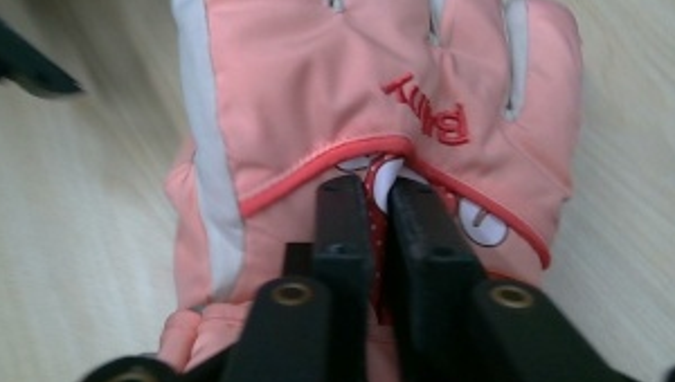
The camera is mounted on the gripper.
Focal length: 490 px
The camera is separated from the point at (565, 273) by 159 mm.
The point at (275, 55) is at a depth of 99 mm.
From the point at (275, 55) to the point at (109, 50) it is 148 mm.
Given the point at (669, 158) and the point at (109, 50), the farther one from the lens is the point at (109, 50).
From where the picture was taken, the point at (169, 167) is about 188 mm away.
